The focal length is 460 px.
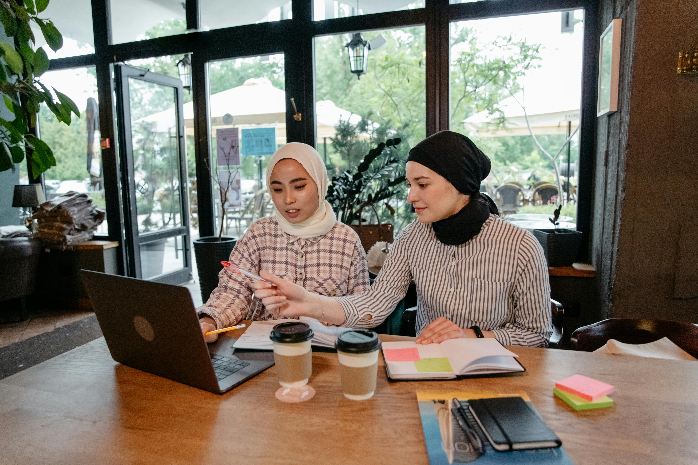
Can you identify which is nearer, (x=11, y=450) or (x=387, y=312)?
(x=11, y=450)

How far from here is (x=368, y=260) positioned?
271 cm

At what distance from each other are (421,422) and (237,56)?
12.2 feet

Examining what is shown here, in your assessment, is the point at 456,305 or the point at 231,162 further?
the point at 231,162

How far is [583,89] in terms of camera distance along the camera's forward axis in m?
3.06

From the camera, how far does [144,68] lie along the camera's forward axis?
4.38 meters

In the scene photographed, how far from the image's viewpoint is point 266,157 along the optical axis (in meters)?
3.99

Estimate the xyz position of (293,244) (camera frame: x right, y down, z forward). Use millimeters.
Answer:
(-220, 49, 1804)

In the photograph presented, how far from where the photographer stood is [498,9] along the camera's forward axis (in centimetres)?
313

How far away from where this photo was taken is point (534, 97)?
10.6 ft

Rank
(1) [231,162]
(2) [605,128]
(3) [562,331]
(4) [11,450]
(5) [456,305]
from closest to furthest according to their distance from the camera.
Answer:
(4) [11,450] < (5) [456,305] < (3) [562,331] < (2) [605,128] < (1) [231,162]

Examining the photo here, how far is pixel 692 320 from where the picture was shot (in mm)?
2414

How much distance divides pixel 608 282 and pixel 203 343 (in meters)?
2.45

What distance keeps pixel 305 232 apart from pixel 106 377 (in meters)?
0.87

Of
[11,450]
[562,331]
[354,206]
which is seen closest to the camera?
[11,450]

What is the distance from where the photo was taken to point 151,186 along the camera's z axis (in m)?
4.72

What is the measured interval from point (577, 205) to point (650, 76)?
1.04 m

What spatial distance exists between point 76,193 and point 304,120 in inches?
91.3

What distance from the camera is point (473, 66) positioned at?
10.8 ft

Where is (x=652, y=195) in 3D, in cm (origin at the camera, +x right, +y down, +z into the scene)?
(160, -19, 240)

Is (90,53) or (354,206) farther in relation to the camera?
(90,53)

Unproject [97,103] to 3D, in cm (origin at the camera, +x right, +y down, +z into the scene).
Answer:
(-252, -129, 457)

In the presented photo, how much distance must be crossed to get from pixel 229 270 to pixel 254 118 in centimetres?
260
